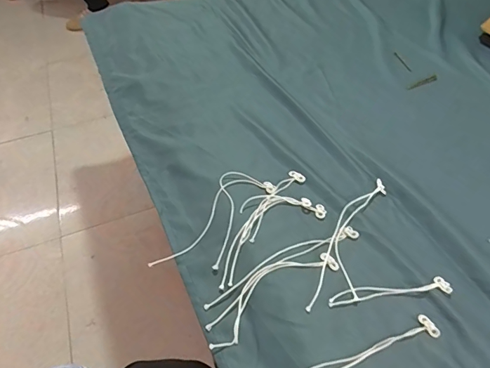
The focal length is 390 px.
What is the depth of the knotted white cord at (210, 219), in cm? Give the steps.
Edge pixels: (231, 171), (149, 267)
Physical span ~ 15.4 cm
Apparent span = sqrt((231 - 149)**2 + (267 - 171)**2) = 126 px
Depth = focal length * physical span / apparent span = 390 * 15.4 / 126 = 47.7 cm
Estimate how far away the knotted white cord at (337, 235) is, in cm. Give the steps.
Edge pixels: (379, 178), (307, 312)
Physical span ~ 17.8 cm
Apparent span = sqrt((379 - 307)**2 + (312 - 178)**2) = 152 px
Depth = focal length * physical span / apparent span = 390 * 17.8 / 152 = 45.7 cm
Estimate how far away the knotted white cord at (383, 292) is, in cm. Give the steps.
Edge pixels: (328, 299), (451, 285)
Physical span ~ 12.9 cm
Apparent span = sqrt((451 - 328)**2 + (299 - 285)**2) = 124 px
Depth = focal length * physical span / apparent span = 390 * 12.9 / 124 = 40.6 cm
